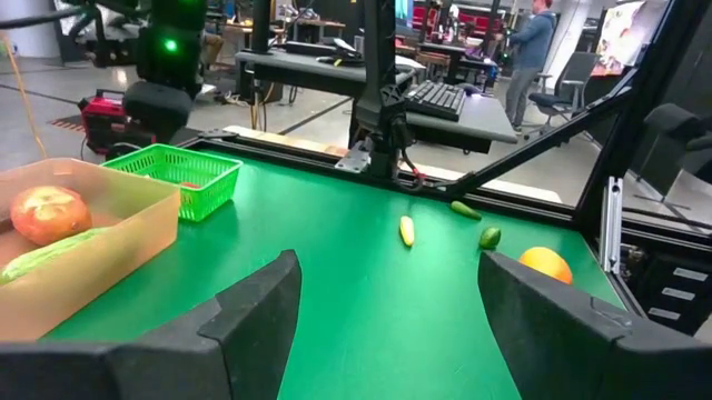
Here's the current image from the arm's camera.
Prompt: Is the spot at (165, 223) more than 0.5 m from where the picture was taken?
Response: no

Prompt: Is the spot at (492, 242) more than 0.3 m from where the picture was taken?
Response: yes

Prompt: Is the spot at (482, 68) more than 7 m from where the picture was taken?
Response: no

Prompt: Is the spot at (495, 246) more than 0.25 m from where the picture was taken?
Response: yes

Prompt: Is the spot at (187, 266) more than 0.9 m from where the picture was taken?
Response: no

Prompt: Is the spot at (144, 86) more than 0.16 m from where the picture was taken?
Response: yes

